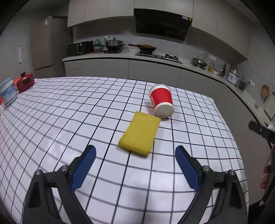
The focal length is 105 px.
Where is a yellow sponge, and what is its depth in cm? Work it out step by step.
Pixel: (140, 133)
Edges: (126, 128), (154, 138)
Size in pixels = sqrt((154 - 126)^2 + (138 - 128)^2) = 30 px
Physical size: about 6.1 cm
Distance = focal length * physical size / size in pixels = 105 * 6.1 / 30 = 21.4 cm
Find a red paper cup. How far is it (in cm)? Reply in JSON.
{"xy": [161, 101], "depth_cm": 26.5}
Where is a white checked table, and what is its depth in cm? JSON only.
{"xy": [68, 116], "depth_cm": 26.6}
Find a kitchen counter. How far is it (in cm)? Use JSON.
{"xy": [154, 58], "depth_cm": 130.4}
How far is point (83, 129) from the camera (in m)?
0.240
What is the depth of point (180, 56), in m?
1.625
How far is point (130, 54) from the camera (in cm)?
138.7
